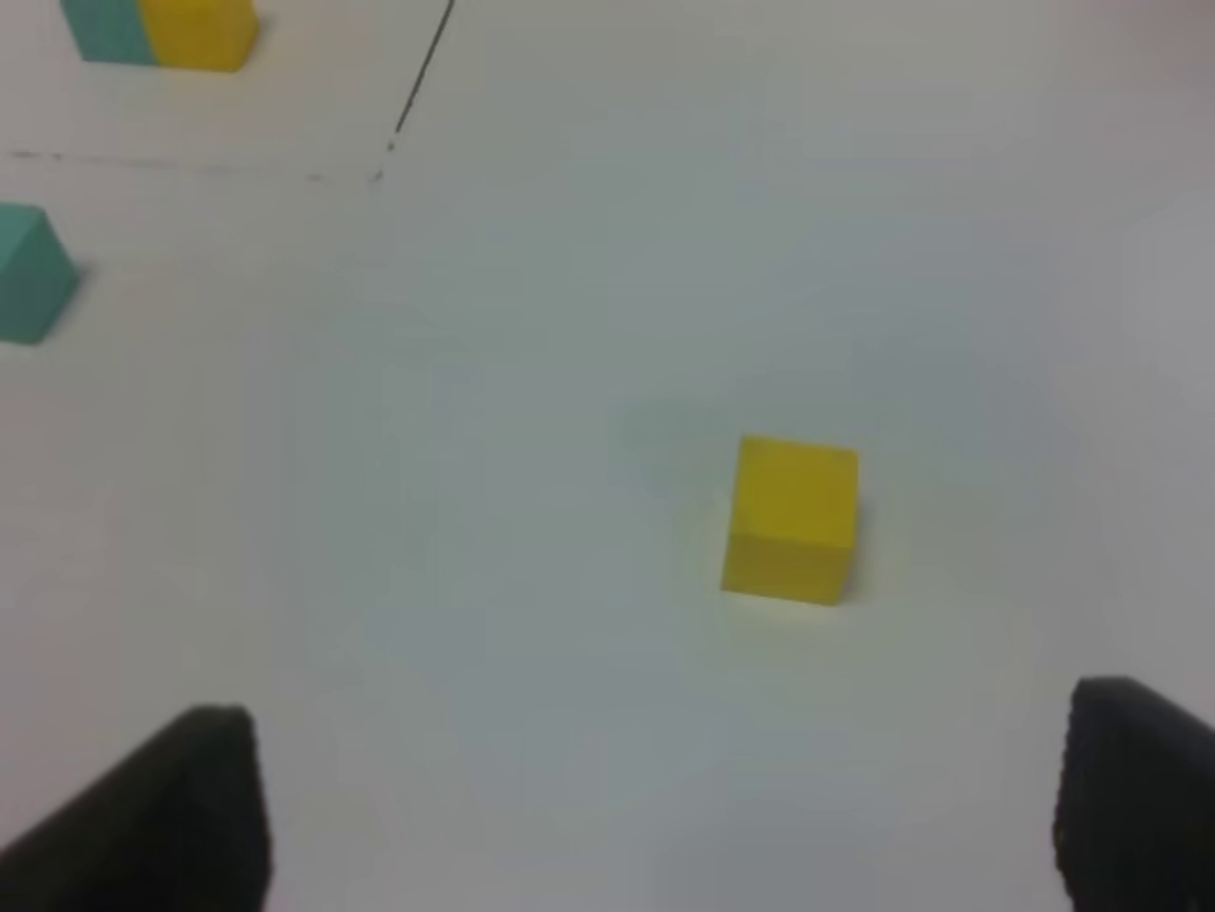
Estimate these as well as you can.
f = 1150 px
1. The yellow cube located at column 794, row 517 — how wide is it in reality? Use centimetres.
4.1 cm
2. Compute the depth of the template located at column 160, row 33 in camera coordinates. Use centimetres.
56.8 cm
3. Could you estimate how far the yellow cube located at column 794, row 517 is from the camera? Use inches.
15.0 in
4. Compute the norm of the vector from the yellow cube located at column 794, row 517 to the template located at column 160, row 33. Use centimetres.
40.5 cm
